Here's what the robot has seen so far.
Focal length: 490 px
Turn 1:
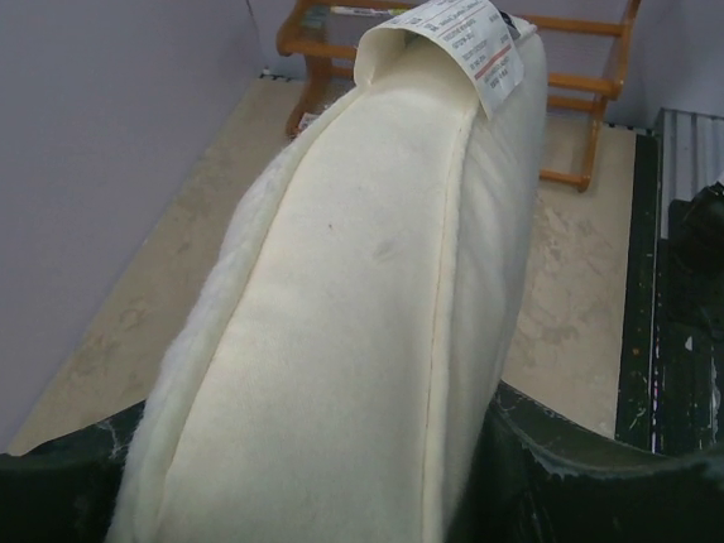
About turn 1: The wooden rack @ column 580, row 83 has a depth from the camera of 25 inches.
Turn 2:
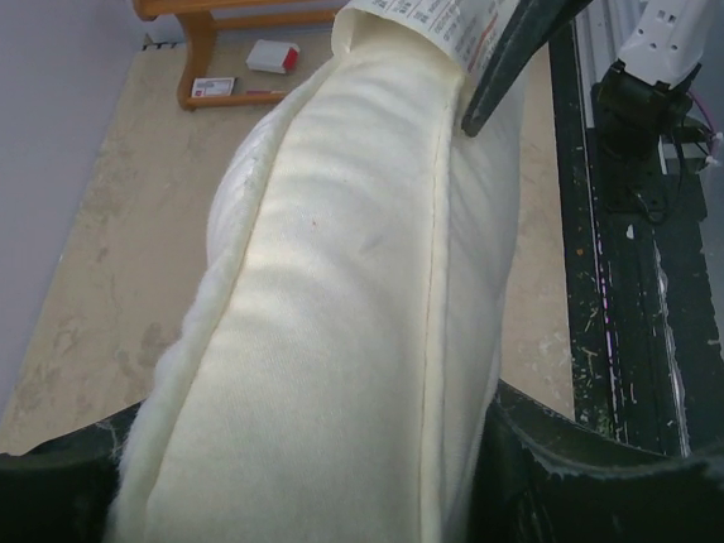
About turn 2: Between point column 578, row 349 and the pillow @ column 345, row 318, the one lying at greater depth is point column 578, row 349.
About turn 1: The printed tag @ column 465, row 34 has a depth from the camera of 5 inches.
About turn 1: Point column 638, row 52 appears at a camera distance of 29 inches.
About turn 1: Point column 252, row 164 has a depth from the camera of 33 inches.
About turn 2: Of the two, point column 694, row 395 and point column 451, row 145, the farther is point column 694, row 395.
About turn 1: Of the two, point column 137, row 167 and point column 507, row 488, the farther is point column 137, row 167.
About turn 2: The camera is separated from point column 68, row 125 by 29 inches.
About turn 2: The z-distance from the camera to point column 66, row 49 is 29 inches.
